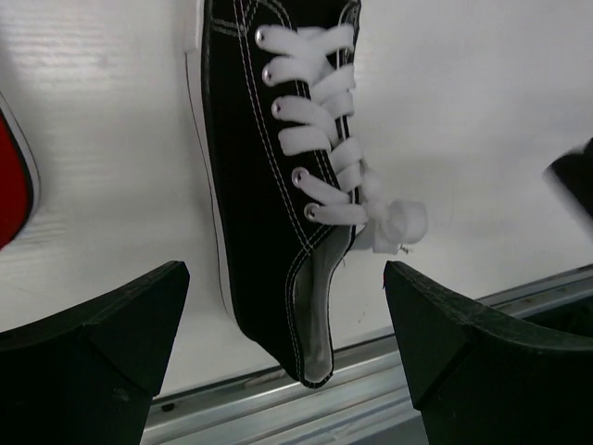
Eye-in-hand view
As the camera sees it, on which side, left or right, is the pinched black sneaker at column 271, row 69 free to be touched without a sideways swipe also catching the red sneaker at column 19, row 178? Format: JSON
=> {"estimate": "right"}
After a horizontal flip of this frame, like a selfie preview, where would the red sneaker at column 19, row 178 appear: left or right? Format: JSON
=> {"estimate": "right"}
